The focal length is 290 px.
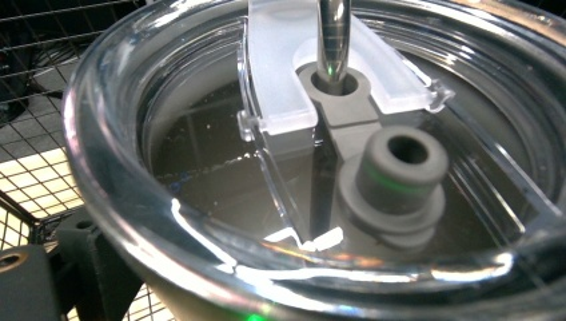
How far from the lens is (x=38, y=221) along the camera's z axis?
22.6cm

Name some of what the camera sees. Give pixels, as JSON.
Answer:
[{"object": "grey stopper", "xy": [393, 178]}, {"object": "metal straw", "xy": [333, 40]}, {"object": "clear lid", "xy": [202, 166]}]

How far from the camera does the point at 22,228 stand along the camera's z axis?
0.223m

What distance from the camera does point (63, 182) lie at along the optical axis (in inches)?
9.84
